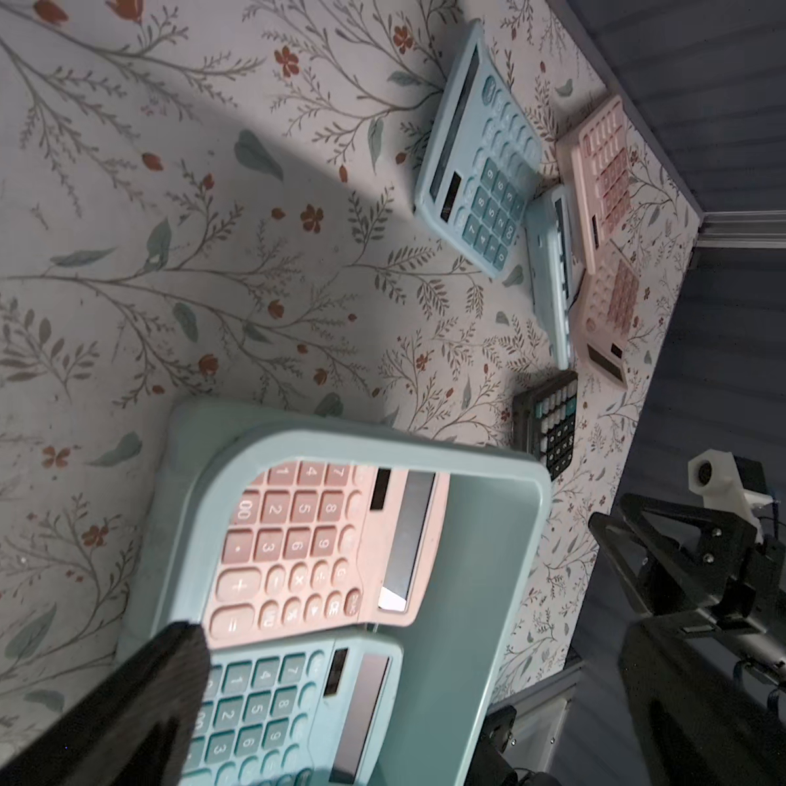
**Question:** Which way should the camera turn, right or left, for the black calculator at (547, 405) to leave the frame before whatever is at the centre of the current view does?
**Answer:** Left

**Question:** For a loop over y counting down from height-1 in top-left-origin pixel coordinates, which is reached first, the blue calculator at (555, 243) or the black calculator at (547, 405)?
**Answer:** The black calculator

**Question:** To move the blue calculator at (555, 243) toward the frame edge it is already nearest, should the wrist yaw right or left?
**Answer:** Left

